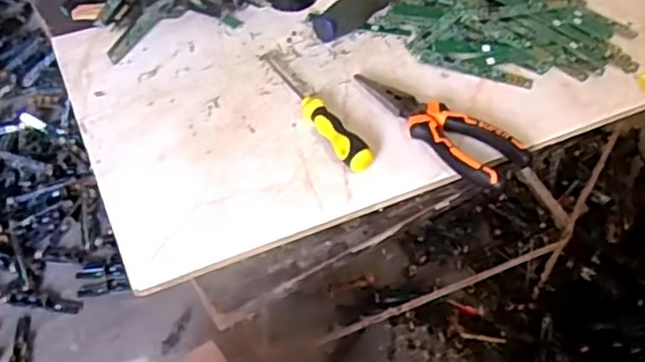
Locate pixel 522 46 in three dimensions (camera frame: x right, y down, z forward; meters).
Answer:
(0.177, -0.119, 0.594)

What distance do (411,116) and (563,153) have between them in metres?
0.58

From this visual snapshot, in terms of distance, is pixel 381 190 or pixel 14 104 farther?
pixel 14 104

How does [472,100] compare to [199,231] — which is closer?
[199,231]

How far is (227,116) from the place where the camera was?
54.1 cm

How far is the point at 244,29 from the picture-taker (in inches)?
23.97

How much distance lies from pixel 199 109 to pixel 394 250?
50.4 centimetres

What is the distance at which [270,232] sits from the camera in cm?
47.6

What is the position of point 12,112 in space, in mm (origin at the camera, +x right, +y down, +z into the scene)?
(-506, -112, 1092)

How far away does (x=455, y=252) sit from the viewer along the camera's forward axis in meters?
0.97

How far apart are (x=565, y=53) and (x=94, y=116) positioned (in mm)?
402

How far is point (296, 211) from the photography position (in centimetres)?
48.4

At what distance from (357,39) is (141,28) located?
7.57 inches

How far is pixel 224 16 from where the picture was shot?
2.018 ft

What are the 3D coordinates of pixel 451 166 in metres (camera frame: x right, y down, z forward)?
(0.099, -0.011, 0.510)

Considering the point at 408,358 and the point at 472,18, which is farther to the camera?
the point at 408,358

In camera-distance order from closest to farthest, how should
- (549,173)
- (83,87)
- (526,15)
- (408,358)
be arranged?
(83,87), (526,15), (408,358), (549,173)

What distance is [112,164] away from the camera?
50.0cm

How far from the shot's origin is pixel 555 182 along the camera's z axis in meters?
1.01

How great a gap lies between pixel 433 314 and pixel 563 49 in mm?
436

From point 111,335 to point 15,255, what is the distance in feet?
0.61

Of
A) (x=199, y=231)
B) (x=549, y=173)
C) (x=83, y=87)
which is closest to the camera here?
(x=199, y=231)

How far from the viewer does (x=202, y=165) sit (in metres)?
0.51
